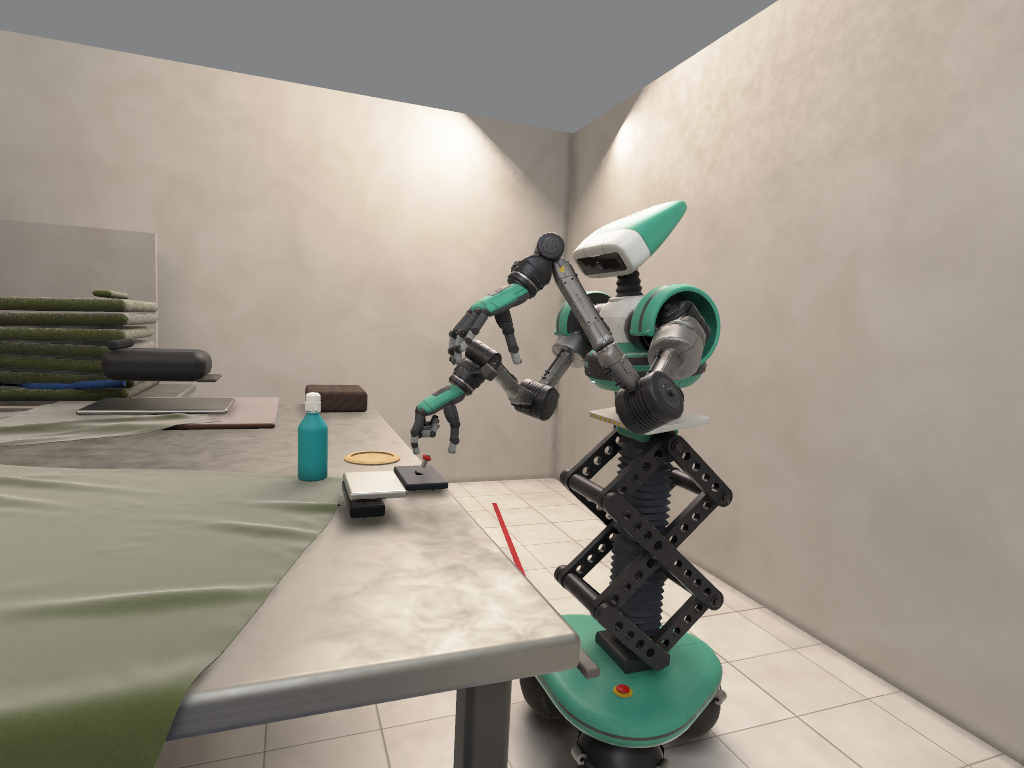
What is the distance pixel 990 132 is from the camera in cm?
171.1

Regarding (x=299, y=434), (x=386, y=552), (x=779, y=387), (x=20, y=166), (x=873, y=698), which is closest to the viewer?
(x=386, y=552)

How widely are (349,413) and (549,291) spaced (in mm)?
2426

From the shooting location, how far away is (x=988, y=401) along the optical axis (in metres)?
1.71

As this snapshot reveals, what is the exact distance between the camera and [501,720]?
72.4cm

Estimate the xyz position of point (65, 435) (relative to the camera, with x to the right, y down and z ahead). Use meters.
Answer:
(-1.209, 0.139, 1.593)

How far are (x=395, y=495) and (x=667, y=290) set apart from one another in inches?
27.50

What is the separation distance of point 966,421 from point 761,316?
0.92 metres

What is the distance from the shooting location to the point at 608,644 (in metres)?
1.59

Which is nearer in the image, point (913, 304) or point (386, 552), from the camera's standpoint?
point (386, 552)

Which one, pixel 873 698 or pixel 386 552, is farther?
pixel 873 698

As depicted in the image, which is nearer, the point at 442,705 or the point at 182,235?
the point at 442,705

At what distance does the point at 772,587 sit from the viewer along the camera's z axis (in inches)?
96.88

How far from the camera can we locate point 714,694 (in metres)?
1.50

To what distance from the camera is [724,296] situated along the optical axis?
2754 mm

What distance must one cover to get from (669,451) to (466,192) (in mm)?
3077

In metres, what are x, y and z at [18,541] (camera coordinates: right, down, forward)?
(-0.730, 0.233, 0.870)

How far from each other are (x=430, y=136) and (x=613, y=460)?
2437 millimetres

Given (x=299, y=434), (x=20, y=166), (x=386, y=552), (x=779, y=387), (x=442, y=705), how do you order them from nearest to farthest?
1. (x=386, y=552)
2. (x=299, y=434)
3. (x=442, y=705)
4. (x=779, y=387)
5. (x=20, y=166)

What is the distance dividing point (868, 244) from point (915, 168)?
0.879 feet

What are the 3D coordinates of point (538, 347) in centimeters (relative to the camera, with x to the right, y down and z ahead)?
(19.6, -26.9, 434.0)

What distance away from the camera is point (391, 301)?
393.1cm

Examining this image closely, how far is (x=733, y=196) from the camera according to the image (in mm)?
2705
